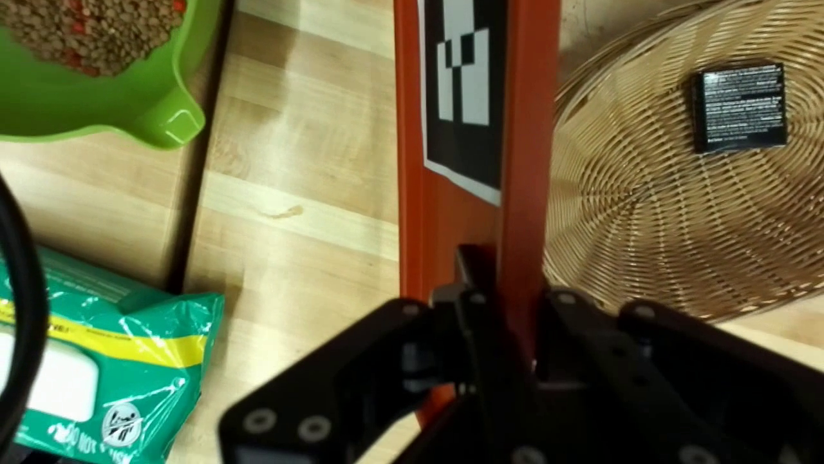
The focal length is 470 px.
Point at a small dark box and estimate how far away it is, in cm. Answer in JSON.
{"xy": [743, 109], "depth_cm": 27.1}
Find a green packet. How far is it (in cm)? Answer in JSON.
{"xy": [129, 361], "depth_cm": 31.6}
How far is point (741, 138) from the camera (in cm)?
27.3
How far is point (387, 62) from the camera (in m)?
0.303
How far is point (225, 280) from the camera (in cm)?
34.6
